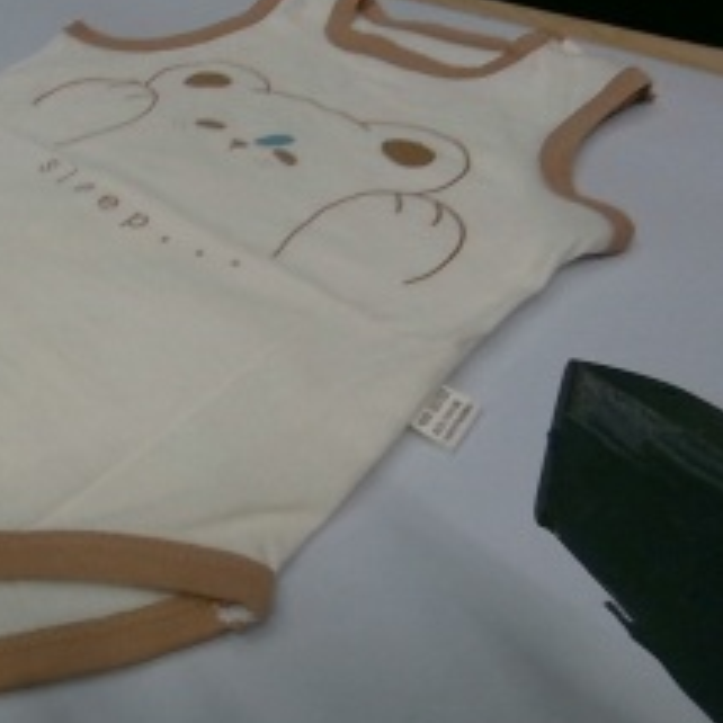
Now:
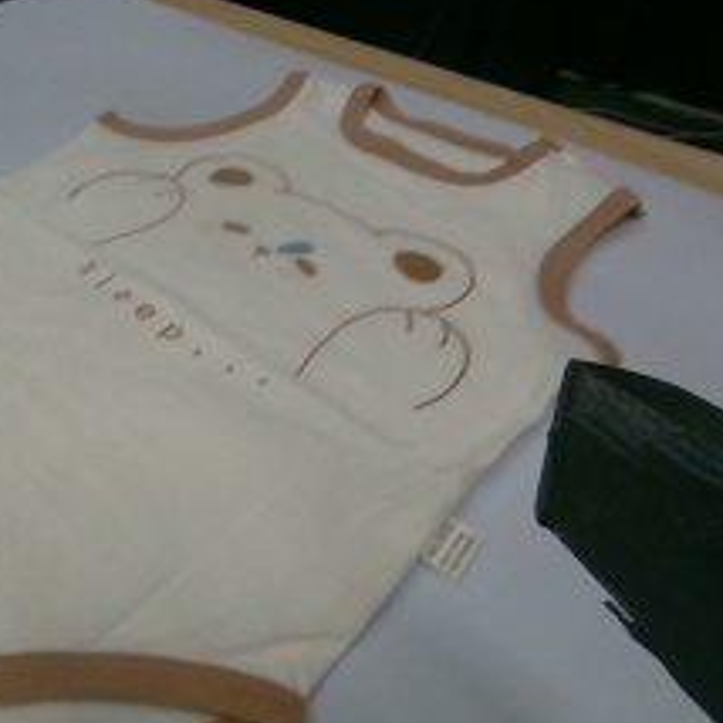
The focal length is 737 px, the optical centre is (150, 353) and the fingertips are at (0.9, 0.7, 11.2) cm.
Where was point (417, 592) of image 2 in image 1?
[406, 461]
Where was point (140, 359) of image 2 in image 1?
[101, 247]
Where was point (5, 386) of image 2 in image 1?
out of view
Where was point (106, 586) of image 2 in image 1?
[52, 464]
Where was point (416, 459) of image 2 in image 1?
[406, 330]
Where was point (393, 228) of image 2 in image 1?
[381, 119]
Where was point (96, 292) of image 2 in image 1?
[57, 187]
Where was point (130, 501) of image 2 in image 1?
[83, 381]
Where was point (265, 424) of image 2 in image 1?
[237, 302]
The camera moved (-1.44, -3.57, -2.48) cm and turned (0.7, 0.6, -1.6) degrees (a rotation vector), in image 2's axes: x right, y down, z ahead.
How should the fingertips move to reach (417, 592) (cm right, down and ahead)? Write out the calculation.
Same point in image 1: (406, 461)
Lens distortion: small
With the camera's turn undone = (406, 461) rotated by (-0.7, -0.6, 1.6) degrees = (395, 477)
Parallax in y = 477 - 592 = -115 px
Pixels from centre = 477 - 353 = 124 px
Depth = (focal length × move down - pixels from centre × move ahead) / parallax = (737 × (-3.57) - 124 × (-2.48)) / (-115) = (-2631.09 - (-307.52)) / (-115) = -2323.57 / (-115) = 20.2 cm
Right of the camera = (x - centre x) × depth / focal length = (417 - 150) × 20.2 / 737 = 7.3 cm
Down from the camera = (y - centre y) × depth / focal length = (592 - 353) × 20.2 / 737 = 6.6 cm
From the fingertips = (right, down, depth) - fingertips = (7.3, 6.6, 20.2) - (0.9, 0.7, 11.2) = (6.4, 5.9, 9.0) cm
Between the fingers? no
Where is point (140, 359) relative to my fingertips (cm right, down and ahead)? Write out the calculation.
Same point in image 1: (101, 247)
Lens distortion: small
With the camera's turn undone = (101, 247) rotated by (-0.7, -0.6, 1.6) degrees = (96, 255)
Parallax in y = 255 - 359 = -104 px
Pixels from centre = 255 - 353 = -98 px
Depth = (focal length × move down - pixels from centre × move ahead) / parallax = (737 × (-3.57) - (-98) × (-2.48)) / (-104) = (-2631.09 - 243.04) / (-104) = -2874.13 / (-104) = 27.6 cm
Right of the camera = (x - centre x) × depth / focal length = (140 - 150) × 27.6 / 737 = -0.4 cm
Down from the camera = (y - centre y) × depth / focal length = (359 - 353) × 27.6 / 737 = 0.2 cm
From the fingertips = (right, down, depth) - fingertips = (-0.4, 0.2, 27.6) - (0.9, 0.7, 11.2) = (-1.3, -0.5, 16.4) cm
Between the fingers? no
